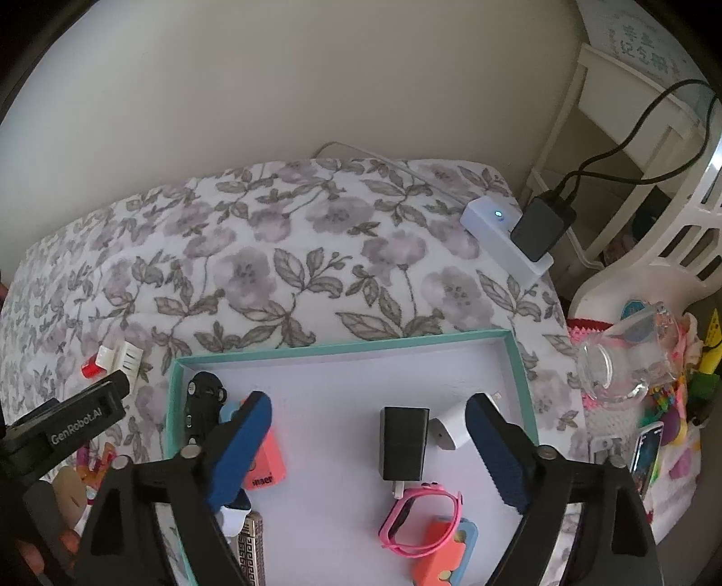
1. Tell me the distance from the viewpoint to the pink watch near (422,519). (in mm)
173 mm
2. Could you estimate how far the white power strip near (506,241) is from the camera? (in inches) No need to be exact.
10 in
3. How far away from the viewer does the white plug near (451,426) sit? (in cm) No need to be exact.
17 cm
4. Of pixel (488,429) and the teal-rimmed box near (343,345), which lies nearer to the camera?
pixel (488,429)
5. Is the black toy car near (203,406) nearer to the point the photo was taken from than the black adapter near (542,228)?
yes
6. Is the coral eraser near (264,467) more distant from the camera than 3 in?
yes
